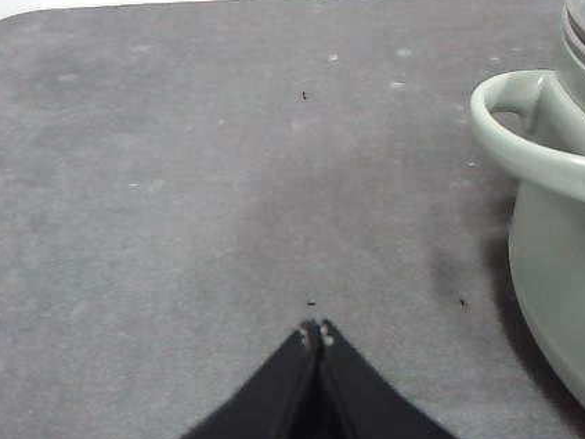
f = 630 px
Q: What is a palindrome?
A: A palindrome is a word or phrase that reads the same forwards and backwards.
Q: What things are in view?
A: A pale green container, a grey surface, black gripper tips
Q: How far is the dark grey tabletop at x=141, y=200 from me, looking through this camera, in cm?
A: 39.5
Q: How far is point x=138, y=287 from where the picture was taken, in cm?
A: 32.8
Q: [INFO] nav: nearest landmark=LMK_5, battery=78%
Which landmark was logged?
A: LMK_5
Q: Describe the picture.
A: A black gripper points at a mostly bare, speckled grey surface, with part of a pale green container with a loop handle at the right edge.
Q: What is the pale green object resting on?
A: The pale green object is on the grey surface.
